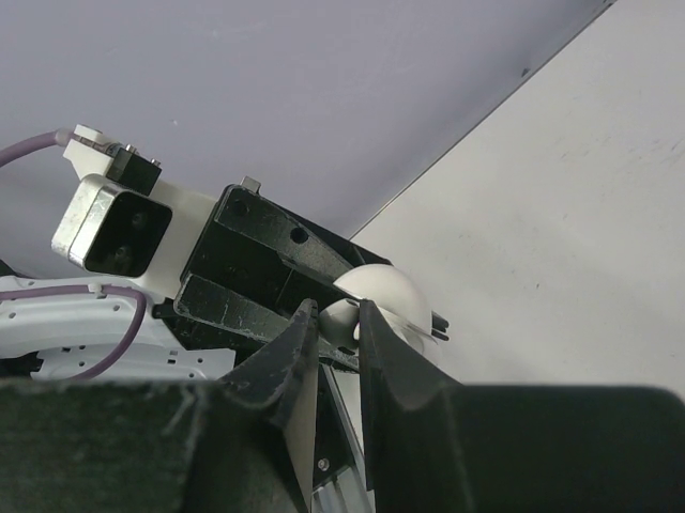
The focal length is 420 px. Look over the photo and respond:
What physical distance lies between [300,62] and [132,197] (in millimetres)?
496

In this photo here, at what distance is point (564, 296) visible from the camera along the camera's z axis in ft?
1.399

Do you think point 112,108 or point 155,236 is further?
point 112,108

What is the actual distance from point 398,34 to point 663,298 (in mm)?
496

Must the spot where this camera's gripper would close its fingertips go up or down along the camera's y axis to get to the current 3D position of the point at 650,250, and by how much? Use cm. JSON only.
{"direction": "up", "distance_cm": 2.6}

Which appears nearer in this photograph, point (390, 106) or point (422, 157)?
point (390, 106)

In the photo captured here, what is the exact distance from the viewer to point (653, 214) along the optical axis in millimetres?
413

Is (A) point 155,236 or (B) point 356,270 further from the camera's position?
(A) point 155,236

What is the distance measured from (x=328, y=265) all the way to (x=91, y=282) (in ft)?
0.883

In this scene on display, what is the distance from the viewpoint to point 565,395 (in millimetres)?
34

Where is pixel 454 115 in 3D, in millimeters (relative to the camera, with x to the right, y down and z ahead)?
(194, -253, 731)

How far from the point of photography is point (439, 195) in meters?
0.627

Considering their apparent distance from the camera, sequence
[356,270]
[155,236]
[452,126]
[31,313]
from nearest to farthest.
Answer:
[356,270] < [155,236] < [31,313] < [452,126]

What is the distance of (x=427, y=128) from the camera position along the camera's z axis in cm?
73.1

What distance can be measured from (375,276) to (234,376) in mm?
90

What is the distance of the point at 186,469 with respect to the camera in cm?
3.0

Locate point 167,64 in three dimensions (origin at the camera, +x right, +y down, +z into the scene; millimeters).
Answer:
(-237, -262, 554)

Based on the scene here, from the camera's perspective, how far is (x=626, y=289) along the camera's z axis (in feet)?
1.288

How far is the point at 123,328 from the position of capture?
35.5 centimetres

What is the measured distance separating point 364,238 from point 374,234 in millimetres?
19

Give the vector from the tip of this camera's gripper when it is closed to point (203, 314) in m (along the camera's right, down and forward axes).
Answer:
(-0.068, 0.010, 0.056)

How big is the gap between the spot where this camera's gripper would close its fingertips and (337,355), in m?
0.043

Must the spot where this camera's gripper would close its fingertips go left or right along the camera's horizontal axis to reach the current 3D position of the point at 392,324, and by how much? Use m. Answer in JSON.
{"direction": "right", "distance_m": 0.020}

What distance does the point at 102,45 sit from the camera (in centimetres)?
51.8

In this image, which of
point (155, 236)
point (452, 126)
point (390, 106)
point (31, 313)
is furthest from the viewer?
point (452, 126)

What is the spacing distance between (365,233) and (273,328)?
49.6 centimetres

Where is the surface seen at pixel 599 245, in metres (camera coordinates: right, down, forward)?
(0.267, -0.015, 0.431)
